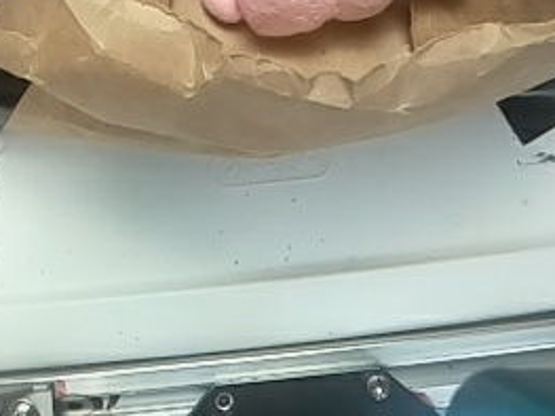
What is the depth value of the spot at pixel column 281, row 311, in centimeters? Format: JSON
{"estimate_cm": 29.3}

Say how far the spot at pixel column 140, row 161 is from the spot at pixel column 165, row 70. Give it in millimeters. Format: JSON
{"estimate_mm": 128}

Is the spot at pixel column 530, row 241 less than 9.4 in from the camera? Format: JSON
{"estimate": false}

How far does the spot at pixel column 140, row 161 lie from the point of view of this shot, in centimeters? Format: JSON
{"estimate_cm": 29.1}

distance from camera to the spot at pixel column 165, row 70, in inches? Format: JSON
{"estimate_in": 6.6}

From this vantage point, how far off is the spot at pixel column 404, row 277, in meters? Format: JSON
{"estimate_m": 0.300}

